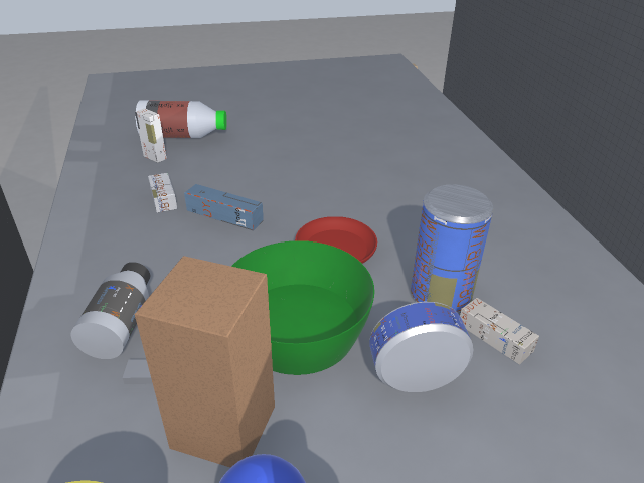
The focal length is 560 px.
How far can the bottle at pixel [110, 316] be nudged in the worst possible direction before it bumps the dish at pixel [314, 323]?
3.3 inches.

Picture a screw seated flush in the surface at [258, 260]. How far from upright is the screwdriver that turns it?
79 deg.

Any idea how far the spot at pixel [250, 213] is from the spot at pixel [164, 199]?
4.8 inches.

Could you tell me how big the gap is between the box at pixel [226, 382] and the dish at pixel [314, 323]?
0.8 inches.

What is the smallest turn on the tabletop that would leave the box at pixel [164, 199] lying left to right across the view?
69 deg.

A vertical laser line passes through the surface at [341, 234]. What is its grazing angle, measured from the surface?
89 deg.

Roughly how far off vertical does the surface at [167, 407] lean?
0 deg.

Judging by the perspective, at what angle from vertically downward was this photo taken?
53 deg.

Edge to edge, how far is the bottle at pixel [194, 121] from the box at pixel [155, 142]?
1.2 inches.

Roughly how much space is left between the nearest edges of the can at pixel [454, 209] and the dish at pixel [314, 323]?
2.2 inches.

